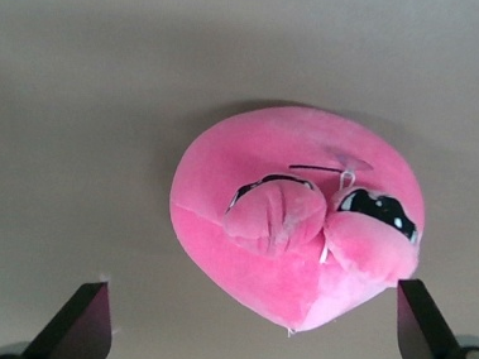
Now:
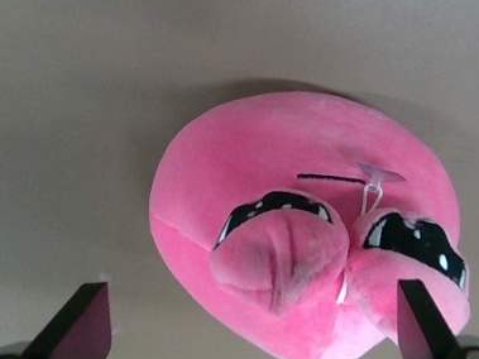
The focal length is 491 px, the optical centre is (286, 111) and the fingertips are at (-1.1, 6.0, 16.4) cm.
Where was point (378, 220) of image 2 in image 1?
[349, 193]
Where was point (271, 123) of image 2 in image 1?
[268, 128]
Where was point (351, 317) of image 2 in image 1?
[332, 275]
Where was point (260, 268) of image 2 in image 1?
[260, 221]
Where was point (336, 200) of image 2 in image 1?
[319, 183]
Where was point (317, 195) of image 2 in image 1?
[304, 177]
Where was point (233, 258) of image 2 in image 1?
[240, 216]
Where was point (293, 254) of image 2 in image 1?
[284, 208]
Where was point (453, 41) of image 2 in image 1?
[417, 67]
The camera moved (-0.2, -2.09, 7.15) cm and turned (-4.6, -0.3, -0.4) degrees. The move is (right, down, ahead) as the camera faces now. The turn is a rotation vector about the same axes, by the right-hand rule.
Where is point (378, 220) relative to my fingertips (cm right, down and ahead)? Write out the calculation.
Same point in image 1: (349, 193)
Lens distortion: small
With the camera's turn undone = (349, 193) rotated by (4.6, 0.3, 0.4) degrees = (351, 153)
Shift in y = 153 − 220 = -67 px
Pixels from centre = 153 − 111 = 42 px
Depth = (focal length × move down − pixels from centre × move ahead) ÷ shift = (491 × (-2.09) − 42 × 7.15) ÷ (-67) = (-1026.19 − 300.3) ÷ (-67) = -1326.49 ÷ (-67) = 19.8 cm
Right of the camera = (x − centre x) × depth ÷ focal length = (378 − 286) × 19.8 ÷ 491 = 3.7 cm
Down from the camera = (y − centre y) × depth ÷ focal length = (220 − 111) × 19.8 ÷ 491 = 4.4 cm
Offset = (right, down, depth) − fingertips = (3.7, 4.4, 19.8) − (-1.1, 6.0, 16.4) = (4.8, -1.6, 3.4) cm
Between the fingers? no
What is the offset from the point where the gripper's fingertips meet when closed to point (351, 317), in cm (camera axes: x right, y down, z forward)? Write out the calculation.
Same point in image 1: (332, 275)
Lens distortion: small
With the camera's turn undone = (332, 275) rotated by (4.6, 0.3, 0.4) degrees = (333, 233)
Shift in y = 233 − 317 = -84 px
Pixels from centre = 233 − 111 = 122 px
Depth = (focal length × move down − pixels from centre × move ahead) ÷ shift = (491 × (-2.09) − 122 × 7.15) ÷ (-84) = (-1026.19 − 872.3) ÷ (-84) = -1898.49 ÷ (-84) = 22.6 cm
Right of the camera ≈ 3.1 cm
Down from the camera ≈ 9.6 cm
Offset = (right, down, depth) − fingertips = (3.1, 9.6, 22.6) − (-1.1, 6.0, 16.4) = (4.2, 3.6, 6.2) cm
Between the fingers? no
